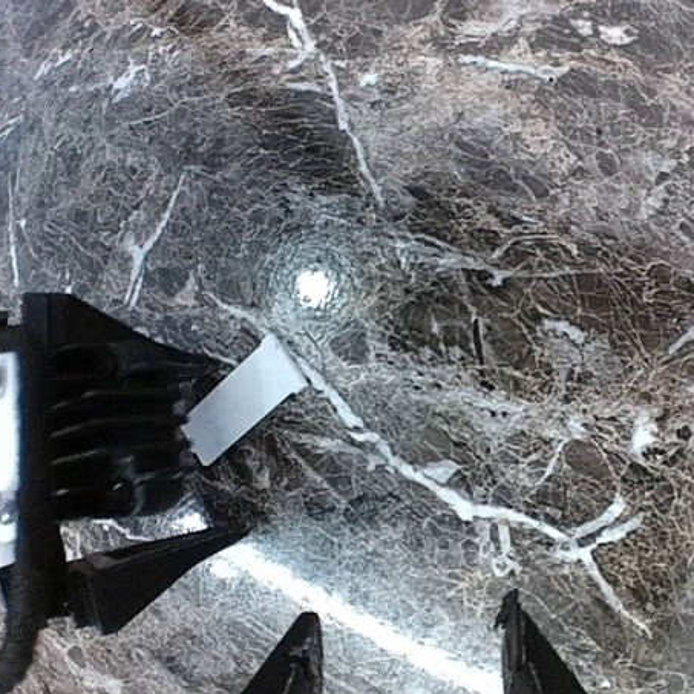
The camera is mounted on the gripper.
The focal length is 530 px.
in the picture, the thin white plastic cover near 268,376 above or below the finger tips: above
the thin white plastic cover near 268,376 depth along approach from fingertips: 0.124 m
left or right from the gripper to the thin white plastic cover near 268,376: left
